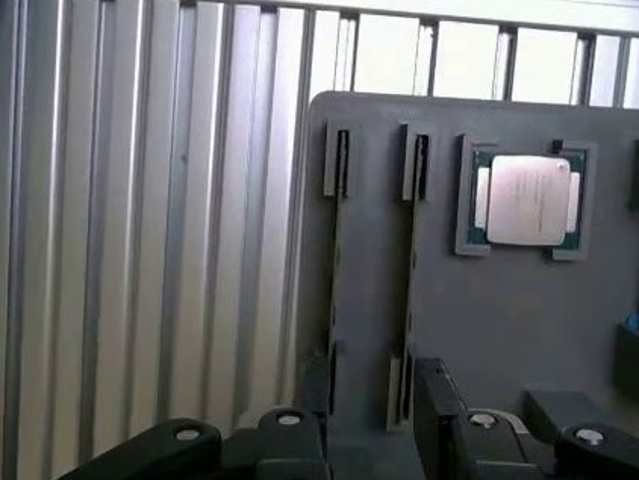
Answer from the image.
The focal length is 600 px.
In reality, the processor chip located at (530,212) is 43 mm wide.
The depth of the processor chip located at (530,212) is 280 mm.
